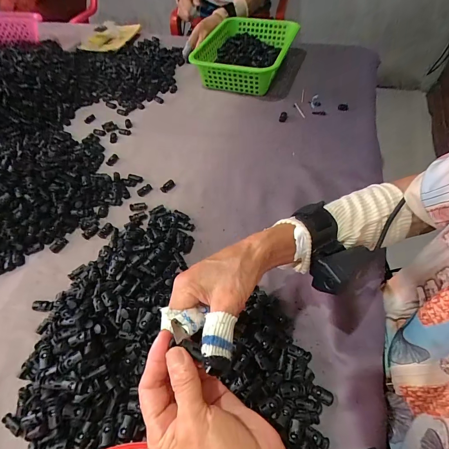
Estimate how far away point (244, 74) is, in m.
0.705
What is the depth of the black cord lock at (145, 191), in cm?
52.2
